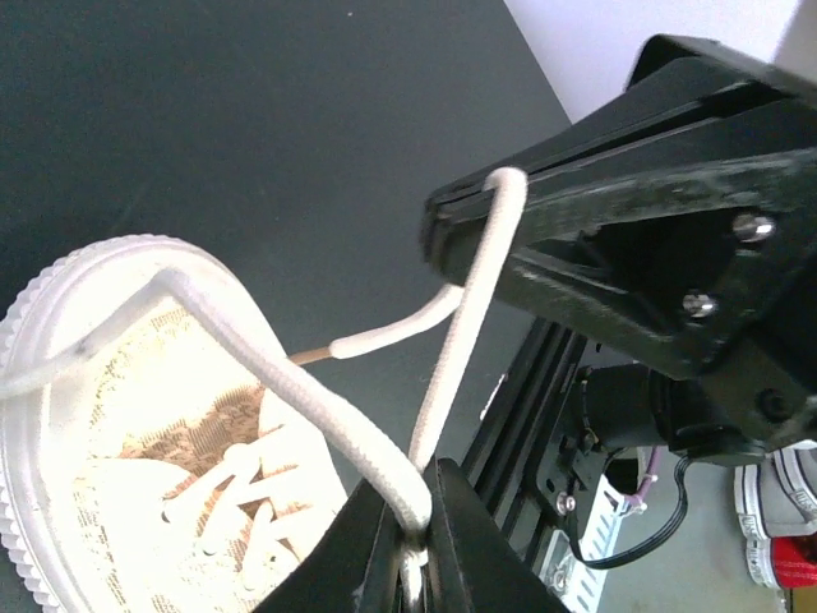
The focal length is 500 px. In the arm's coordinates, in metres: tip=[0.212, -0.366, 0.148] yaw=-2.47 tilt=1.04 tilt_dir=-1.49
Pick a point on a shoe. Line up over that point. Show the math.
Shoe: at (132, 510)
Where the gripper would land: (227, 486)
Gap right in the picture: about -0.024 m
Gap up in the picture: about -0.008 m
Picture right, in the arm's axes = (cos(yaw), sin(yaw)) = (cos(-2.47), sin(-2.47)) = (-0.783, -0.622)
Picture up, in the arm's axes = (-sin(yaw), cos(yaw)) = (0.622, -0.783)
Move = gap right * picture right + gap up * picture up = -0.024 * (-0.783, -0.622) + (-0.008) * (0.622, -0.783) = (0.014, 0.021) m
Goal = tip + move = (0.212, -0.366) + (0.014, 0.021) = (0.226, -0.345) m
Length of the move = sqrt(0.014^2 + 0.021^2) = 0.025 m
Already lined up (within 0.02 m)? 0.025 >= 0.02, so no
